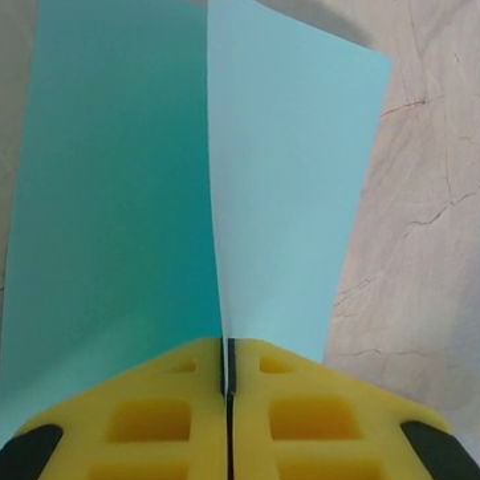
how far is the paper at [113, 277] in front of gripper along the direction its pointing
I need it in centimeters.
1.6 centimeters

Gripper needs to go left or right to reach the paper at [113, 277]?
Left

